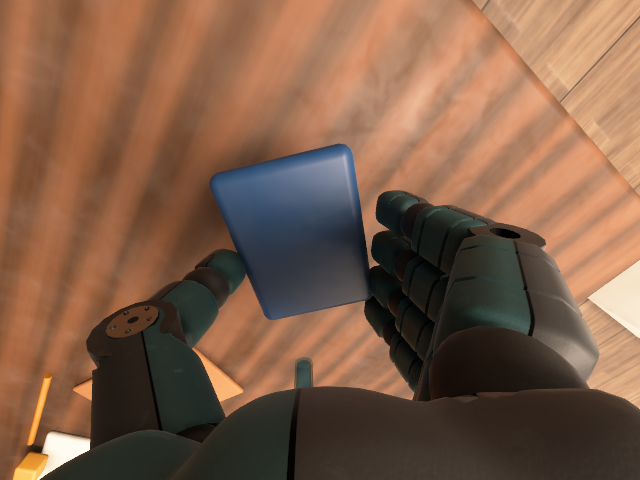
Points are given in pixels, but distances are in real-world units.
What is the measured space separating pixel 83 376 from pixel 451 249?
1.643 ft

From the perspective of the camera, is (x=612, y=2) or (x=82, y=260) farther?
(x=612, y=2)

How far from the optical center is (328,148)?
0.137 meters

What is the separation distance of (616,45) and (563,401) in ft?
4.942

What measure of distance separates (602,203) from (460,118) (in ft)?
0.668

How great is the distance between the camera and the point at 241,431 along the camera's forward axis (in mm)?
28

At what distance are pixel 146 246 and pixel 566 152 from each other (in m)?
0.442

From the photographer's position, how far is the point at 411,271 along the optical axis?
127mm

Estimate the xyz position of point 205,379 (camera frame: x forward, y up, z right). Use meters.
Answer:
(0.087, -0.052, -0.042)

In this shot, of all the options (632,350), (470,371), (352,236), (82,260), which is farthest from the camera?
(632,350)

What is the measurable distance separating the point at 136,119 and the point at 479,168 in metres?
0.320

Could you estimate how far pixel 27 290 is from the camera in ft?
0.888

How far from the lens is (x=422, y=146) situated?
8.84 inches

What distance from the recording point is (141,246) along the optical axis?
254mm

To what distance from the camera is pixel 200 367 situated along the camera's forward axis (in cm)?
9.1

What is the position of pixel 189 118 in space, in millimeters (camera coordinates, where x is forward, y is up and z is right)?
(203, 105, -112)

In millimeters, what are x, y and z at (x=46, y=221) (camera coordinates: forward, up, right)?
(236, 19, -274)

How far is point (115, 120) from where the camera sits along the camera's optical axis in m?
0.201

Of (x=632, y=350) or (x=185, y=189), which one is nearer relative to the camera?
(x=185, y=189)

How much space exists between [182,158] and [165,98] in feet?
0.156

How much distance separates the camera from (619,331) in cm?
156.3

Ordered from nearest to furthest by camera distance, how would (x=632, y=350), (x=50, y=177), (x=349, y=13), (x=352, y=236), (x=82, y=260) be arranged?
(x=352, y=236), (x=349, y=13), (x=50, y=177), (x=82, y=260), (x=632, y=350)

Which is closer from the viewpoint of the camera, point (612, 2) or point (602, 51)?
point (612, 2)
